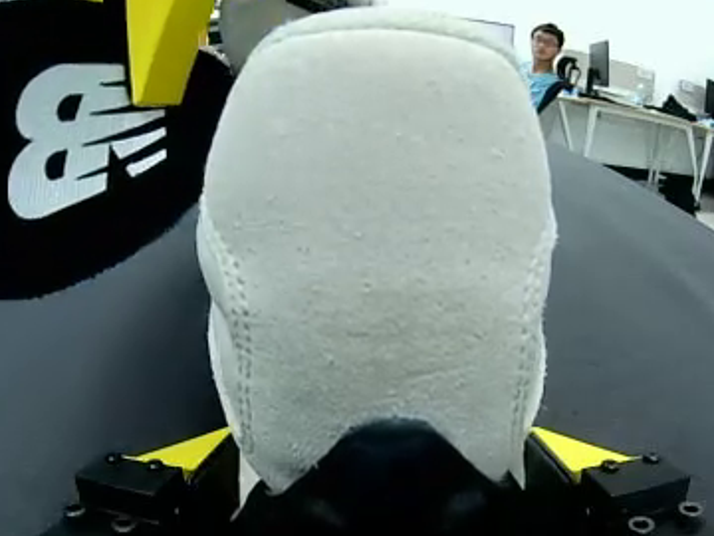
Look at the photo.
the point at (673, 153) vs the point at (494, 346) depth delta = 3.109m.
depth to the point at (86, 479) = 0.060m.
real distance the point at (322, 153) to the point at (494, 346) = 0.045m.
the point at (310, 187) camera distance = 0.069m.
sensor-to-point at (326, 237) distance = 0.069m.
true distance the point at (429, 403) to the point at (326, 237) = 0.036m.
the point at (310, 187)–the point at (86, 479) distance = 0.070m.
